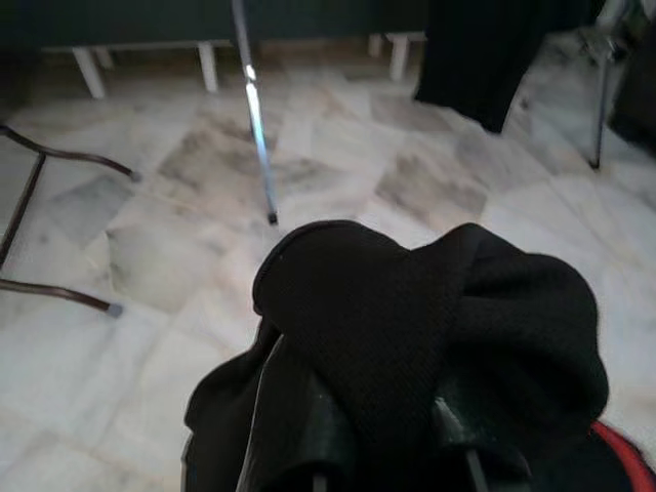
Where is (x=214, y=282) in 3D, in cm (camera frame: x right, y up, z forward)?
(-27.2, -8.5, 96.0)

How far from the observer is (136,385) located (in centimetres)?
79.9

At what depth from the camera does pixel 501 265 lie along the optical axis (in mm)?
75

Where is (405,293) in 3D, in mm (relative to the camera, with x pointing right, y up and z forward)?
(11, -7, 63)

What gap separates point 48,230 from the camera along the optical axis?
1.039m

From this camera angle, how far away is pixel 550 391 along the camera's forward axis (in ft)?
0.233

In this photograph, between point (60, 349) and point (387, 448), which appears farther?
point (60, 349)

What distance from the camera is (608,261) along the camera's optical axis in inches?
42.05

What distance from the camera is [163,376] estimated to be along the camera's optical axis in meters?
0.812

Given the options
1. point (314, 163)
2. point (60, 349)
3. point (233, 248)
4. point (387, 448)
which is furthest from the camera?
point (314, 163)

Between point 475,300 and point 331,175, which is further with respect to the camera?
point 331,175

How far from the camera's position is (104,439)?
734 millimetres

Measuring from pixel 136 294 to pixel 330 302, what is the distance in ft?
3.190

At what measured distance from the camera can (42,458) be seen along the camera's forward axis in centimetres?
71.0

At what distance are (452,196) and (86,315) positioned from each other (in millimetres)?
978

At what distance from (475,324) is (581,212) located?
1333 millimetres

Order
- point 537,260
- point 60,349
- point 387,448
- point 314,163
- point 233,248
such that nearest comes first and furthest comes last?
point 387,448
point 537,260
point 60,349
point 233,248
point 314,163

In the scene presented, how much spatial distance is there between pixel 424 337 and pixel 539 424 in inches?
1.25

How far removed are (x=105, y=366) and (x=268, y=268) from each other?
2.898 feet

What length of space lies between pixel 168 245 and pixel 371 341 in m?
1.053

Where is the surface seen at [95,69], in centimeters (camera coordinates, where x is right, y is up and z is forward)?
(-79.8, 59.6, 139.0)

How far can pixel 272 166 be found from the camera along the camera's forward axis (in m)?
1.259

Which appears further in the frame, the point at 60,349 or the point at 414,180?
the point at 414,180
